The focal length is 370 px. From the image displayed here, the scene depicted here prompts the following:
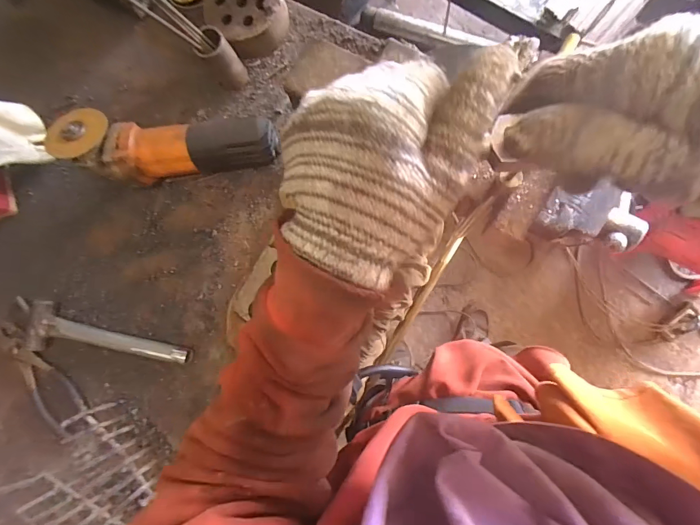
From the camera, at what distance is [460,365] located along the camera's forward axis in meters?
0.459

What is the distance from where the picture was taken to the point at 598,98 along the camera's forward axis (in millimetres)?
170

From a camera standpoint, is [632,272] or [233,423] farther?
[632,272]

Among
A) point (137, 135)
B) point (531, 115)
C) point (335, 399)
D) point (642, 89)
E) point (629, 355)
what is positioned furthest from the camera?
point (629, 355)

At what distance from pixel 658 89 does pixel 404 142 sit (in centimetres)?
10.5

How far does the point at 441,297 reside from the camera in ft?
4.160

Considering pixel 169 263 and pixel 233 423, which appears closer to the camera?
pixel 233 423

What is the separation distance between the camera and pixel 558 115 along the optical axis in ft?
0.575

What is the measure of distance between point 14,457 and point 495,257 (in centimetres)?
125.8

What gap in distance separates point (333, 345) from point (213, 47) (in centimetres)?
43.8

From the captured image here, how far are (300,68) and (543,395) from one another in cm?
39.5

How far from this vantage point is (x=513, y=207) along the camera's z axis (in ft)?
0.893

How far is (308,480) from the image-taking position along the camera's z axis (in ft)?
0.865

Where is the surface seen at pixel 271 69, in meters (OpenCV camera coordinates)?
(-0.112, -0.275, 0.524)

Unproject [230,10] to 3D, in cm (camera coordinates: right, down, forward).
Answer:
(-15.9, -33.7, 49.2)

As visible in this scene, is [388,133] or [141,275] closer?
[388,133]

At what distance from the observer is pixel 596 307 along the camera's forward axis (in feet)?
3.935

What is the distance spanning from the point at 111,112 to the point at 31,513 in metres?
0.518

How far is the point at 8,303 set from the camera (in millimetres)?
519

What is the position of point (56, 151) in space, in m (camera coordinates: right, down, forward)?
(-0.355, -0.135, 0.445)

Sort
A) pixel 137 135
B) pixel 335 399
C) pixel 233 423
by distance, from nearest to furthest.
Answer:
pixel 233 423
pixel 335 399
pixel 137 135

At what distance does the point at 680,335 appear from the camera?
1149 mm

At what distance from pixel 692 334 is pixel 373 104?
4.800ft
